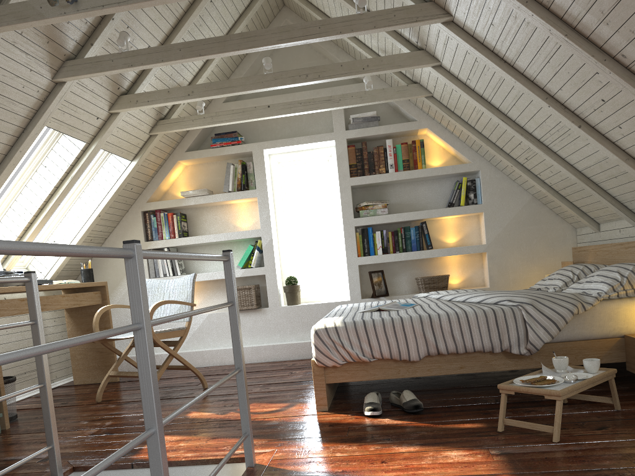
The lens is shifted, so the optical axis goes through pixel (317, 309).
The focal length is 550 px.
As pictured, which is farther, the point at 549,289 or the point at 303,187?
the point at 303,187

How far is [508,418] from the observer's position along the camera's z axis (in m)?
2.37

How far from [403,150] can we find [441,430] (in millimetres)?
2807

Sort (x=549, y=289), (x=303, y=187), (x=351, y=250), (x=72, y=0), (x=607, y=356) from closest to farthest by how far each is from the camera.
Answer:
1. (x=72, y=0)
2. (x=607, y=356)
3. (x=549, y=289)
4. (x=351, y=250)
5. (x=303, y=187)

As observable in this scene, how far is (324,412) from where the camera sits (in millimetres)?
2757

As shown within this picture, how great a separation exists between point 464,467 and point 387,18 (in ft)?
7.03

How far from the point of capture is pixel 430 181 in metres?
4.59

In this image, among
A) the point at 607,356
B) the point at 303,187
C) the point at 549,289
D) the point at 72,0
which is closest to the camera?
the point at 72,0

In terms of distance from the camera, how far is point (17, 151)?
303 centimetres

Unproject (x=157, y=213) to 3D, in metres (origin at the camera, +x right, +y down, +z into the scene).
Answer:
(-1.38, -0.83, 4.73)

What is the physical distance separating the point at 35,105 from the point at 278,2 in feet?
7.38

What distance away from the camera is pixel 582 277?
330cm

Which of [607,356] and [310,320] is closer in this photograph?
[607,356]

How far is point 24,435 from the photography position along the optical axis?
292 centimetres

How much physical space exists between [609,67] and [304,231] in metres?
3.11

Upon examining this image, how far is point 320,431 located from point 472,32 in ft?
6.69

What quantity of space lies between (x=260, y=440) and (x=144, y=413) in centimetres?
117

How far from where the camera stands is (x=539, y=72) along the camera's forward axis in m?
2.55

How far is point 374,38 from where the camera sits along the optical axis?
12.1 ft

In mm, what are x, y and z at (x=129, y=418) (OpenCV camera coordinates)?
(-1055, 614, 3067)

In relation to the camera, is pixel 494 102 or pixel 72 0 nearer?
pixel 72 0

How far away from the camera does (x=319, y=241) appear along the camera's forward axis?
491 centimetres

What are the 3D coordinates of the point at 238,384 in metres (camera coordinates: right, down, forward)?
(-0.30, 0.29, 2.05)
